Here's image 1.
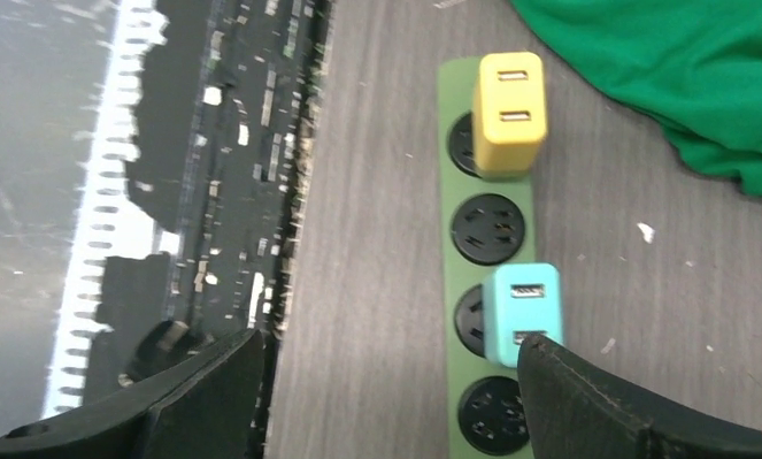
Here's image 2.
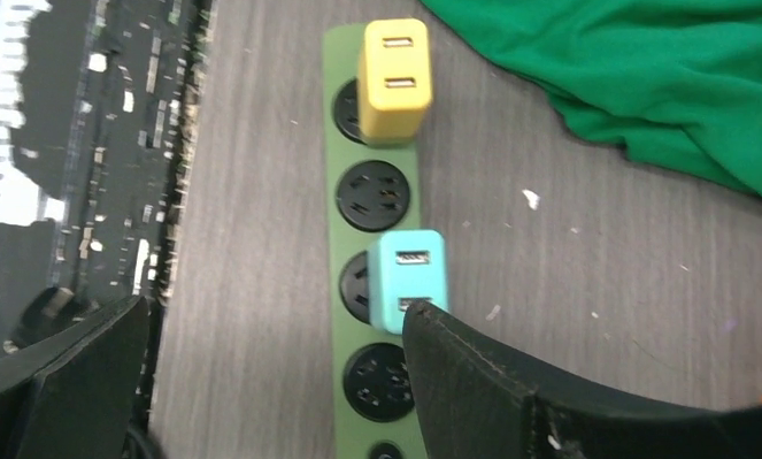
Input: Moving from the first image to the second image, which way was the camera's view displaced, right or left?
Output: right
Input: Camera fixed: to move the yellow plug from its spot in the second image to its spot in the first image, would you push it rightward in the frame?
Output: yes
